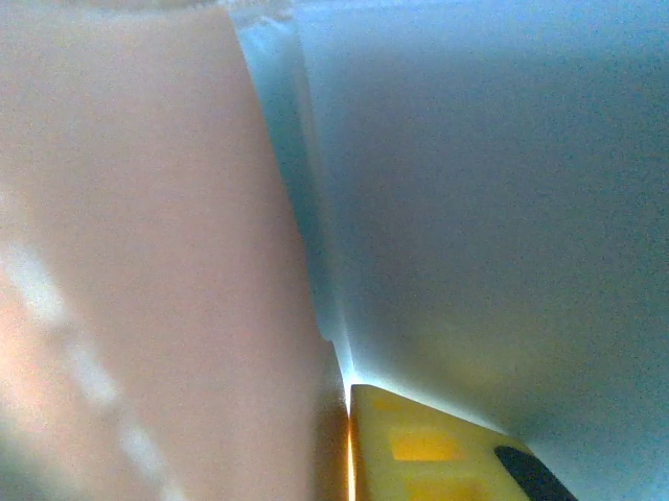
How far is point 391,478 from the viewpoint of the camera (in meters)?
0.056

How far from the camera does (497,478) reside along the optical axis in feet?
0.184

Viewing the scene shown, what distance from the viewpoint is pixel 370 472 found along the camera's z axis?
0.192 ft

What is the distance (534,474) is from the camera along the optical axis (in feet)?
0.187

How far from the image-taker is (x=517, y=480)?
55 millimetres

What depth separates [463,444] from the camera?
66mm

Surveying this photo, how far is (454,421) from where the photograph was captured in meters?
0.072

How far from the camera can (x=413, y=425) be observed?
7.2cm
